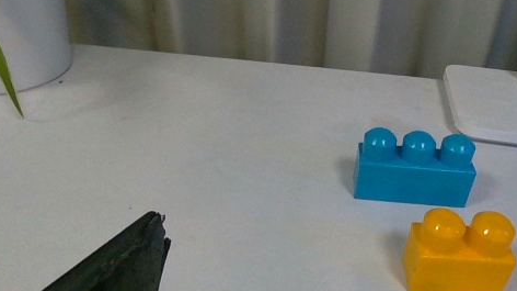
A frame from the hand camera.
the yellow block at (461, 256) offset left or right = 3.7 inches to the right
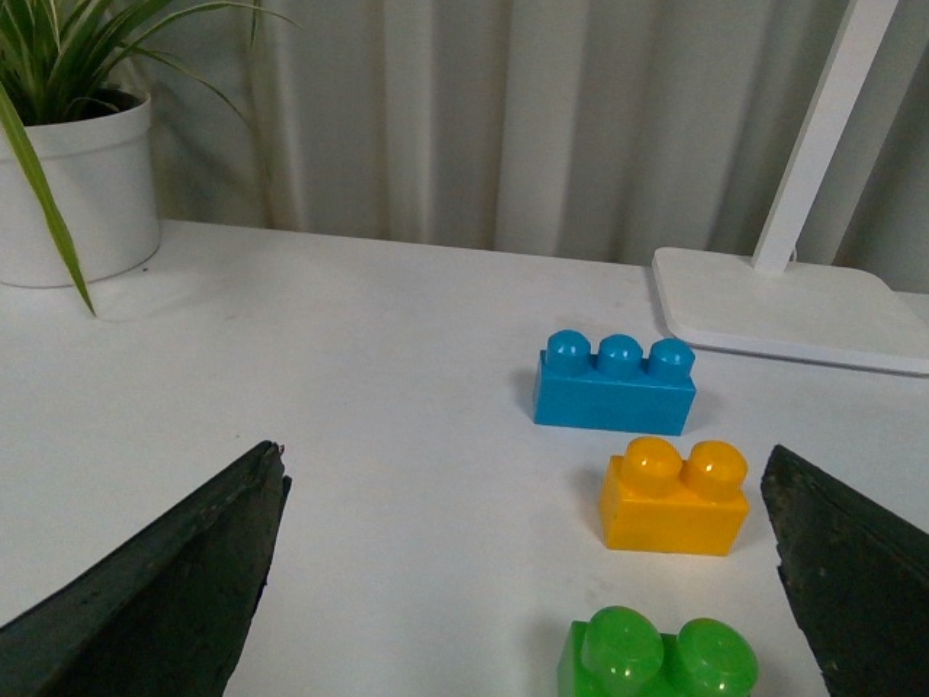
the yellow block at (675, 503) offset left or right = 3.7 inches to the right
